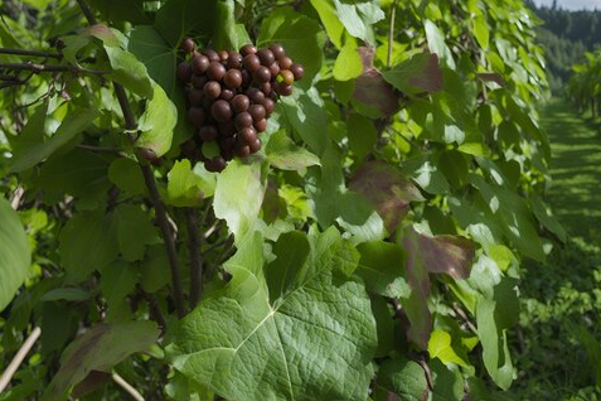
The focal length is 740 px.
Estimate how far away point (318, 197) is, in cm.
85.5
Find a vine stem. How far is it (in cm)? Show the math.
Location: (155, 202)
Edge pixels: (92, 23), (183, 315)
Size in pixels = sqrt((183 - 92)^2 + (315 - 23)^2) = 306 px
True size: about 34.2 cm
Depth = focal length * true size / size in pixels = 740 * 34.2 / 306 = 82.7 cm
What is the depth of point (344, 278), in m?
0.720
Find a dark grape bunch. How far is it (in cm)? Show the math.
Location: (233, 97)
Edge pixels: (192, 159), (271, 44)
Size in pixels = sqrt((271 - 192)^2 + (159 - 44)^2) = 140 px
True size: about 13.2 cm
Depth = focal length * true size / size in pixels = 740 * 13.2 / 140 = 69.8 cm
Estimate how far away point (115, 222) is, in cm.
90.3
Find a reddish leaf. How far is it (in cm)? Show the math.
Location: (416, 289)
Edge pixels: (411, 227), (423, 349)
Size in pixels = sqrt((423 - 411)^2 + (349 - 227)^2) = 123 px
True size: about 13.9 cm
Depth = focal length * true size / size in pixels = 740 * 13.9 / 123 = 83.6 cm
